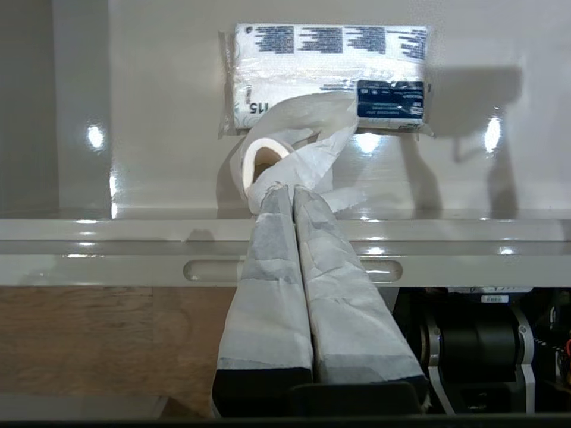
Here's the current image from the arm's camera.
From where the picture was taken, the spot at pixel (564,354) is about 659 mm away.
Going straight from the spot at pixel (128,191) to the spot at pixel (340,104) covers 239 mm.
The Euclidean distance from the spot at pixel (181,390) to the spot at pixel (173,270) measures 730 mm.
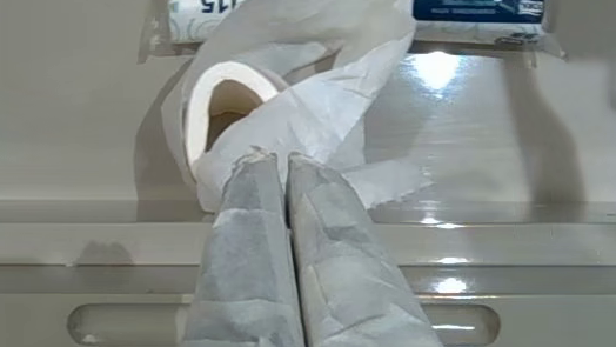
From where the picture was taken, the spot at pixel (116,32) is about 412 mm away.
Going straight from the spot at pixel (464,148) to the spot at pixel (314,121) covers 142 mm.
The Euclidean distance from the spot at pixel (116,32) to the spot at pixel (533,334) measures 281 mm.
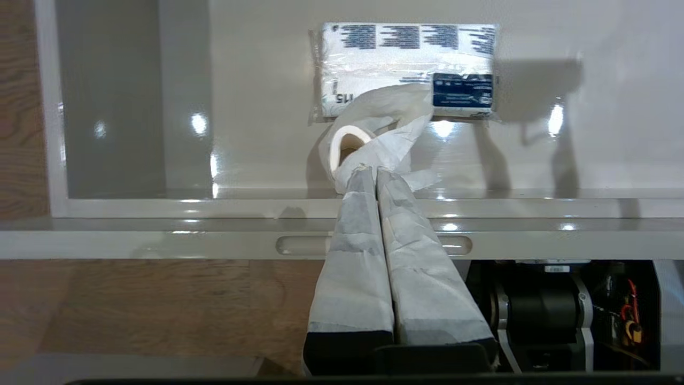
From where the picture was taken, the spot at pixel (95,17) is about 312 mm away.
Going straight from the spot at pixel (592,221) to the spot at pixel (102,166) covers 416 mm.
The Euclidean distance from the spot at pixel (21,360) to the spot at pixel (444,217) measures 1141 mm.
